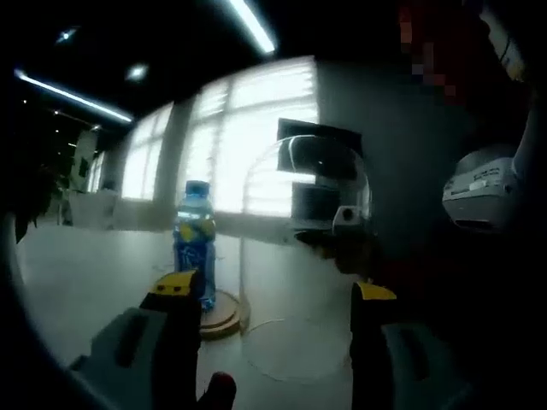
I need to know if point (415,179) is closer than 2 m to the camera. yes
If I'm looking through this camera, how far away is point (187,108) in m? approx. 2.29 m
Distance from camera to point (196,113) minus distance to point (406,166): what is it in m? approx. 1.13 m
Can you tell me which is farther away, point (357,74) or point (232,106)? point (232,106)
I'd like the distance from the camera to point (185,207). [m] approx. 0.24 m
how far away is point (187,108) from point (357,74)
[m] approx. 2.37 m
